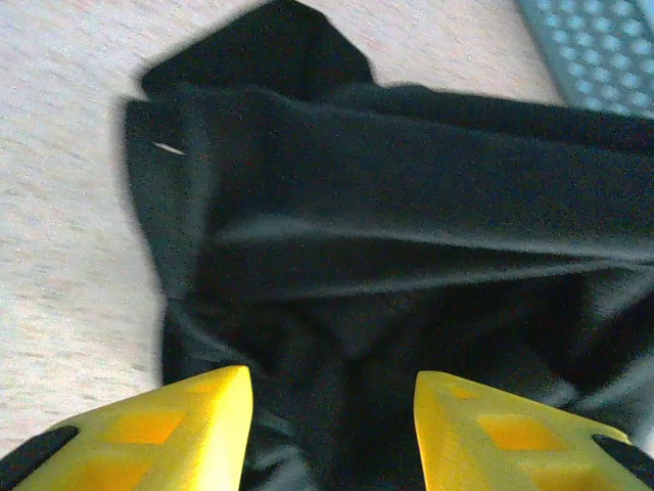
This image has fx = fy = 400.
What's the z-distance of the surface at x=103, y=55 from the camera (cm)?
Looks like 24.7 centimeters.
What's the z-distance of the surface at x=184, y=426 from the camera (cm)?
Looks like 6.6 centimeters.
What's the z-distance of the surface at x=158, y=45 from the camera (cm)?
Looks like 25.6 centimeters.
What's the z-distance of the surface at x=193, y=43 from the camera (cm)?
Looks like 26.1 centimeters.
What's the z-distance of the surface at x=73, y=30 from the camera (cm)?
Looks like 24.5 centimeters.
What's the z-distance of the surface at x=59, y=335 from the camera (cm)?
Looks like 21.4 centimeters.
